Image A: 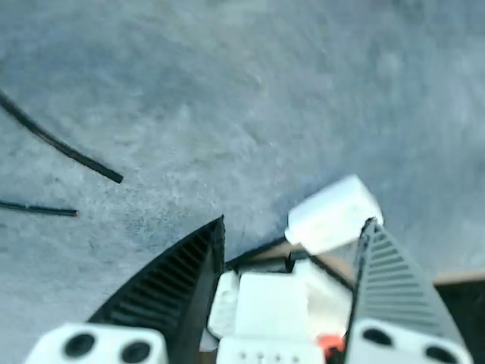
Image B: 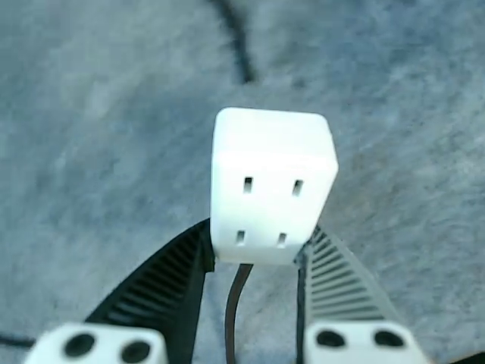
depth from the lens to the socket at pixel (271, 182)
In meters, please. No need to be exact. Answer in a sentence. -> The camera's distance to the socket at pixel (271, 182) comes out to 0.09 meters.
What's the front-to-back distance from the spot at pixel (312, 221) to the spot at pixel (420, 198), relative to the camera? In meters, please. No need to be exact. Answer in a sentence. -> The depth of the spot at pixel (420, 198) exceeds that of the spot at pixel (312, 221) by 0.05 meters.
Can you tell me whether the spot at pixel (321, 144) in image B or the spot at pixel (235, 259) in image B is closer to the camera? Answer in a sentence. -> Weighing the spot at pixel (321, 144) in image B against the spot at pixel (235, 259) in image B for camera distance, the nearer is the spot at pixel (321, 144) in image B.
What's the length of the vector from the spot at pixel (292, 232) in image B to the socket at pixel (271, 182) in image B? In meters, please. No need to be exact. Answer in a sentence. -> Measured point to point, the spot at pixel (292, 232) in image B and the socket at pixel (271, 182) in image B are 0.02 meters apart.
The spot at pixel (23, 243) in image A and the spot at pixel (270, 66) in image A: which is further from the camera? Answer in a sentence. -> In terms of distance to the camera, between the spot at pixel (23, 243) in image A and the spot at pixel (270, 66) in image A the larger belongs to the spot at pixel (23, 243) in image A.
